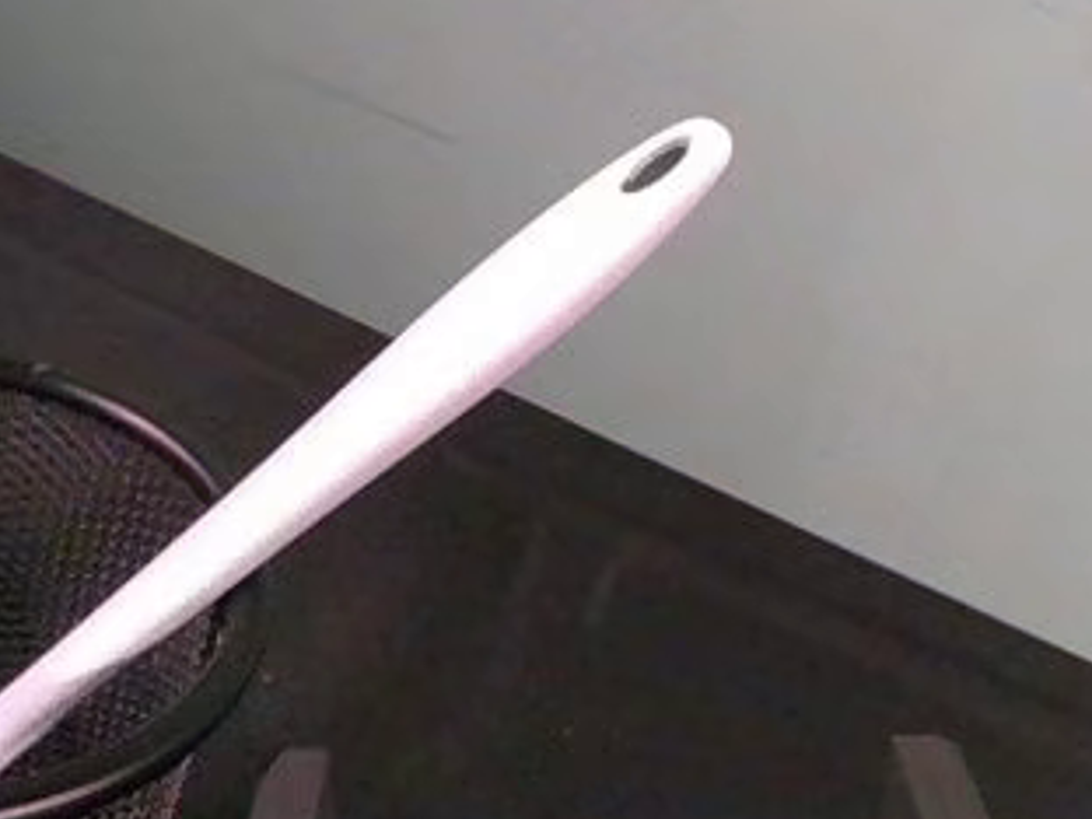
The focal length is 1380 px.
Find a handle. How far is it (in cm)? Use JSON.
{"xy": [554, 274], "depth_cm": 16.3}
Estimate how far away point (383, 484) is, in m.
0.38
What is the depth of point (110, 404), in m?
0.21
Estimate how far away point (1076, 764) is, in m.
0.36
